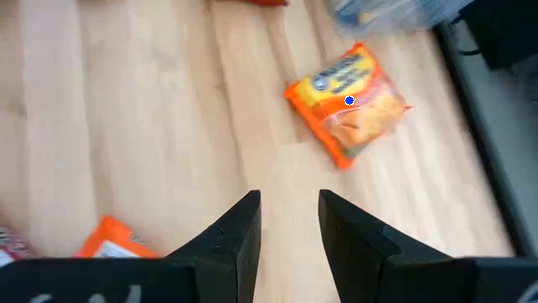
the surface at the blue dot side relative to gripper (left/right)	right
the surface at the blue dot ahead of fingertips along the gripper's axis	0.230 meters
